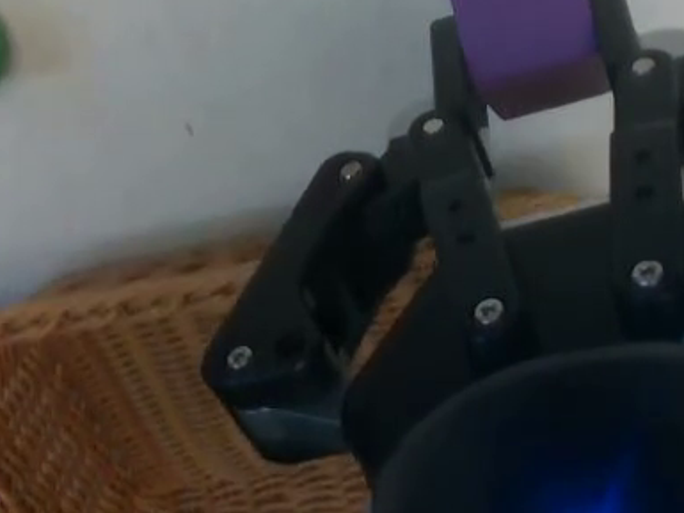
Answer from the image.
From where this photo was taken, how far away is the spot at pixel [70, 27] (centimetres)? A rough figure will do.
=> about 40 cm
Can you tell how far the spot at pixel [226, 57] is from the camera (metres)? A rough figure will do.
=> about 0.40 m
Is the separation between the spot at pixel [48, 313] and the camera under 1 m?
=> yes
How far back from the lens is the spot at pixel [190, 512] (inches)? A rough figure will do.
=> about 21 in
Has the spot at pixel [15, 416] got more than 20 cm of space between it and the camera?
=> yes
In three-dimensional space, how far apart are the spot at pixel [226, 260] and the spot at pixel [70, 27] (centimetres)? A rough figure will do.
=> about 11 cm
